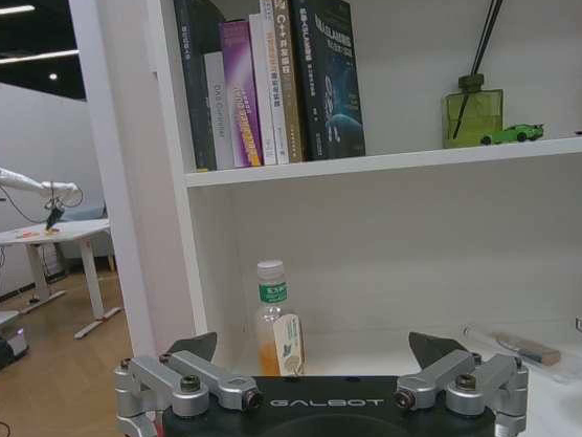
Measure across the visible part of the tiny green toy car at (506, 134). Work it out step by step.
Real span ≈ 8.2 cm
Opposite edges: (483, 136), (544, 131)
Apparent span = √((544 - 483)² + (136 - 131)²) = 61 px
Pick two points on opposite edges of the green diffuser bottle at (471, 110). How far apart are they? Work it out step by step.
Real span ≈ 9.3 cm
Opposite edges: (444, 110), (501, 110)
Apparent span = 501 - 444 = 57 px
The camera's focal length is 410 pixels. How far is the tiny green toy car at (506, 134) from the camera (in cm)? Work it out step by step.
Distance = focal length × real span / apparent span = 410 × 8.2 / 61 = 55.1 cm
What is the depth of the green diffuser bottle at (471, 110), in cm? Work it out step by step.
Distance = focal length × real span / apparent span = 410 × 9.3 / 57 = 66.9 cm
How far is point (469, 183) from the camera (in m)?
0.754
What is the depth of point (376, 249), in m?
0.798
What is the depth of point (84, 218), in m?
4.554
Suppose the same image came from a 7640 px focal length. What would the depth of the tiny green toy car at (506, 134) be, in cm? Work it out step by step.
Distance = focal length × real span / apparent span = 7640 × 8.2 / 61 = 1027.0 cm
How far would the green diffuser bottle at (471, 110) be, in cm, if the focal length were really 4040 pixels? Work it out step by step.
Distance = focal length × real span / apparent span = 4040 × 9.3 / 57 = 659.2 cm
